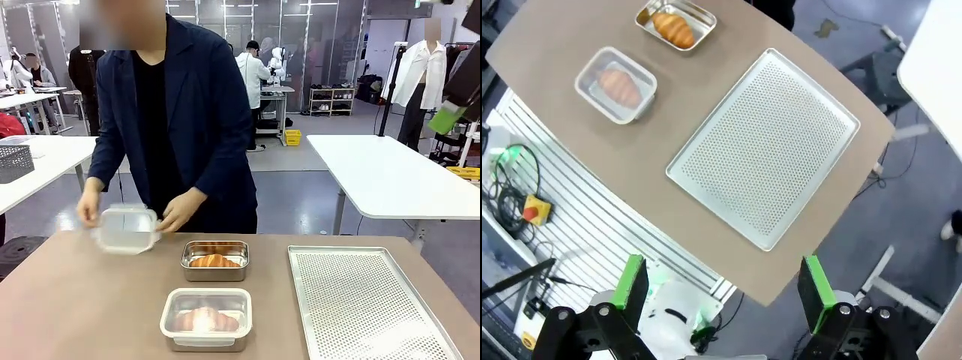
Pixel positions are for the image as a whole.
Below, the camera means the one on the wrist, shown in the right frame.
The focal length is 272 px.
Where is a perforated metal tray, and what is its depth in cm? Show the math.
Location: (767, 149)
Edge pixels: (715, 107), (816, 188)
Apparent size = sqrt((816 - 715)^2 + (188 - 107)^2) = 129 px
Real size: about 30.9 cm
Depth = focal length * real size / apparent size = 272 * 30.9 / 129 = 65.2 cm
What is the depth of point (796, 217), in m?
0.620
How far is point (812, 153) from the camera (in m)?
0.631
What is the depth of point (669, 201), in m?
0.622
